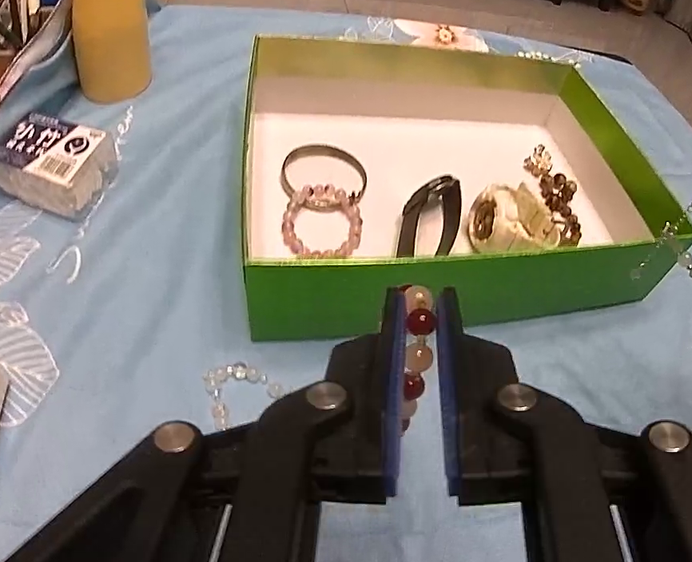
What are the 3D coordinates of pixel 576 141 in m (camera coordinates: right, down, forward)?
(0.199, -0.116, 0.378)

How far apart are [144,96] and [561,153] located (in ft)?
1.232

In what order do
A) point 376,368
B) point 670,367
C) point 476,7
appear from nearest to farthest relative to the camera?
point 376,368, point 670,367, point 476,7

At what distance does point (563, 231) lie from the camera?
34.1 centimetres

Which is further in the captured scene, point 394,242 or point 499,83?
point 499,83

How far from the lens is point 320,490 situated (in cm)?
7.5

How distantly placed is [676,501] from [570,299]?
0.832 ft

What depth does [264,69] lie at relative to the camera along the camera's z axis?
34.4 centimetres

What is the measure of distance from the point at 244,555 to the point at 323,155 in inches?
13.05

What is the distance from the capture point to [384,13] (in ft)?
4.822

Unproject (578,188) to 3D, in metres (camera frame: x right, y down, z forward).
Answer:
(0.196, -0.074, 0.378)

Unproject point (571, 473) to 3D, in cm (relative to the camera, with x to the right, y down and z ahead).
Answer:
(3.2, 3.1, 6.4)

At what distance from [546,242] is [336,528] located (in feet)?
0.763

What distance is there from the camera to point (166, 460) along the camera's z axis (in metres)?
0.073

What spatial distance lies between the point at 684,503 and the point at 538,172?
36.6 centimetres

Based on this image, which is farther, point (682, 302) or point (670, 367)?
point (682, 302)

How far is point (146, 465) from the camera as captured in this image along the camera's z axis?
0.071 meters

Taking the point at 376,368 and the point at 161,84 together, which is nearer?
the point at 376,368

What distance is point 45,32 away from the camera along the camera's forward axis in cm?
29.6

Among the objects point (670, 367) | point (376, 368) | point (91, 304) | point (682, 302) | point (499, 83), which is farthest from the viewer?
point (499, 83)

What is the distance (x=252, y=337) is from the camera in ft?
0.870

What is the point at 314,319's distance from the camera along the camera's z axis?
0.255 m

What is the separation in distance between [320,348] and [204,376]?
0.066 meters
